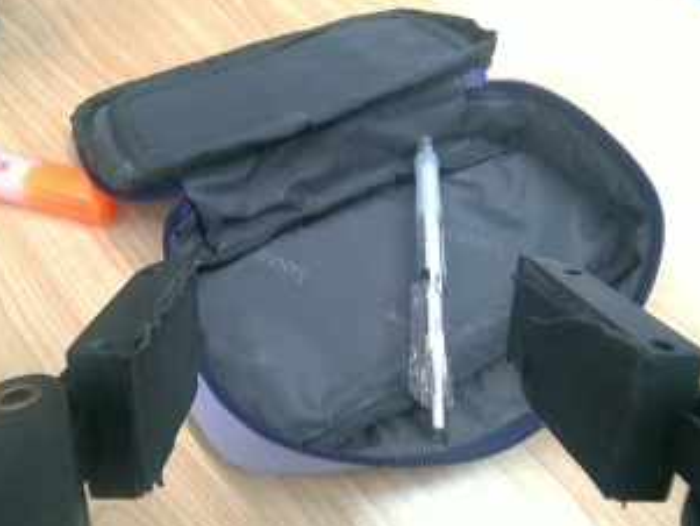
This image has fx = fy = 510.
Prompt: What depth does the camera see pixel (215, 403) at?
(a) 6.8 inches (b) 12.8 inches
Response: (a) 6.8 inches

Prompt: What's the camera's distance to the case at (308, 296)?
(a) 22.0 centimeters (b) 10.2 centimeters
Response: (a) 22.0 centimeters

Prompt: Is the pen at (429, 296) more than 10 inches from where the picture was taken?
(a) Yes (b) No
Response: (b) No

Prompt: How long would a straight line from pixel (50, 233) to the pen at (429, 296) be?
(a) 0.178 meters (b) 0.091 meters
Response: (a) 0.178 meters

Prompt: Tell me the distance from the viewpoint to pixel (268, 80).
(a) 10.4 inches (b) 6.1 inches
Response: (a) 10.4 inches

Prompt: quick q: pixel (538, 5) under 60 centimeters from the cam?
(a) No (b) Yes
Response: (b) Yes

